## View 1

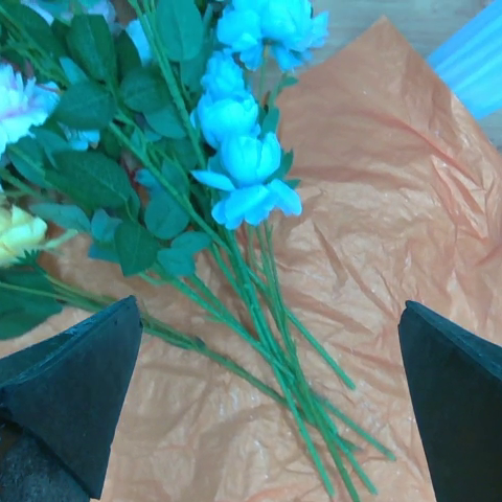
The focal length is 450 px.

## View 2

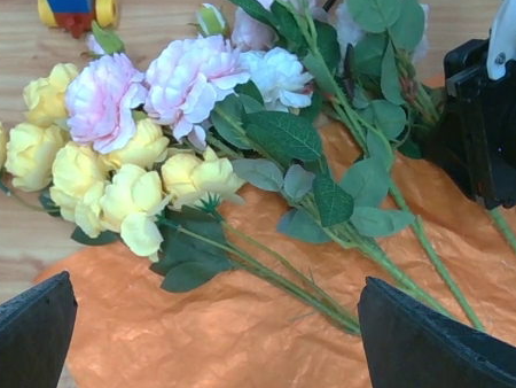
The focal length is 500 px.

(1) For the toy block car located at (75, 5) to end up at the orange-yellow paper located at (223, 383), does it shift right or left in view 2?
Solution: Right.
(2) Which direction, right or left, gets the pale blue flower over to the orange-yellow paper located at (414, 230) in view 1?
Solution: Right.
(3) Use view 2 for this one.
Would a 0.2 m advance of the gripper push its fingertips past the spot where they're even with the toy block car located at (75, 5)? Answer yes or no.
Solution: No.
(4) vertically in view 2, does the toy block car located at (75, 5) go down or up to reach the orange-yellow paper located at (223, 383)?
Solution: Down.
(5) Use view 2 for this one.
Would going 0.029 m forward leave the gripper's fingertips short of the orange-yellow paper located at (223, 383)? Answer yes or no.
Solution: Yes.
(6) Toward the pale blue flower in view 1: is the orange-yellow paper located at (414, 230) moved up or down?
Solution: Up.
